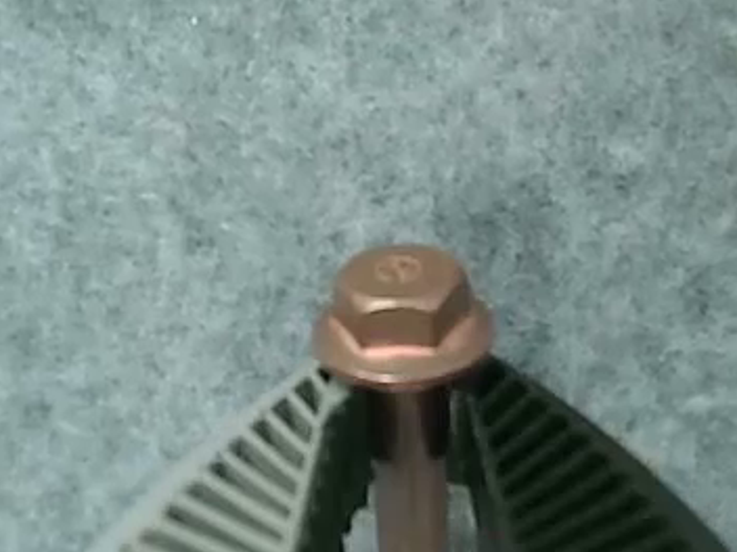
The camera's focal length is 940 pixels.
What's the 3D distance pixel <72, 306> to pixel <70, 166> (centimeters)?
2.0 cm

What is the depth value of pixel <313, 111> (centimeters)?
13.9 cm

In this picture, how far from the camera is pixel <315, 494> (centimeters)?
10.1 cm

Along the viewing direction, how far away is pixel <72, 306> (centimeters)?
14.3 cm

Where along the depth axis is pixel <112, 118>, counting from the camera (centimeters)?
14.1 cm

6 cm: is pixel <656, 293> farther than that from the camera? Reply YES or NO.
YES

